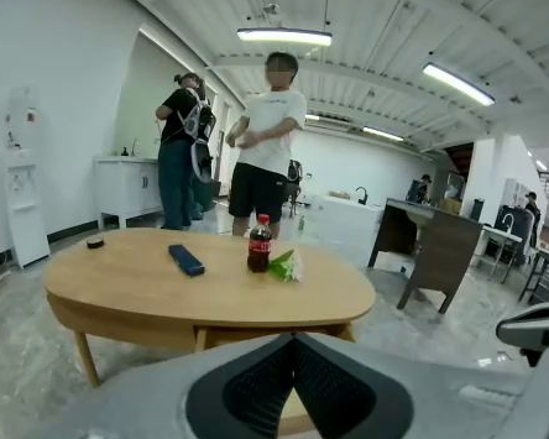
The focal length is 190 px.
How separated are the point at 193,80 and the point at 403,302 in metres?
2.914

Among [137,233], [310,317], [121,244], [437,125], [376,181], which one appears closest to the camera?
[310,317]

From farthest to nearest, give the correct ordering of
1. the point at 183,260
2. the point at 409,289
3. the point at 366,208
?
1. the point at 366,208
2. the point at 409,289
3. the point at 183,260

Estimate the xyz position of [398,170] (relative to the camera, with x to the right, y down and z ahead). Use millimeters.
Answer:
(3490, -1506, 4652)

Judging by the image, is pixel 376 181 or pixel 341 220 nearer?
pixel 341 220

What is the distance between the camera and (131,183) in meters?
1.766

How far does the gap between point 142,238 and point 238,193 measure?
2.569 ft

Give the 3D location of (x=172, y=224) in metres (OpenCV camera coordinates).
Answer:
(-1.109, 0.036, 1.942)

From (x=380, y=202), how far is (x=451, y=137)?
257.4 cm

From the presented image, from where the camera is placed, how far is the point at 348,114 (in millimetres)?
4318

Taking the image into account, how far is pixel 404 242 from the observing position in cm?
164.6

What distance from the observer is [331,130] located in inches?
195.89

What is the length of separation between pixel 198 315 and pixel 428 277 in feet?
4.545

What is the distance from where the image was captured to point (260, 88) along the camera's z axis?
4.278 meters

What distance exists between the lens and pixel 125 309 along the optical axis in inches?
11.34

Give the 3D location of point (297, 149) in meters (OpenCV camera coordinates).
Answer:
(0.631, -2.047, 5.288)

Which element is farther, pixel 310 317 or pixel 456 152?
pixel 456 152

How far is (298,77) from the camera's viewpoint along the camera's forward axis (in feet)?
11.404

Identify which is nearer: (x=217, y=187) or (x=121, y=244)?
(x=121, y=244)

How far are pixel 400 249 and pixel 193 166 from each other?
232.6 cm

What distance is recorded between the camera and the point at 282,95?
1.235 meters

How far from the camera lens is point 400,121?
158.81 inches

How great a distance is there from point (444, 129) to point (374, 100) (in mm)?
1971
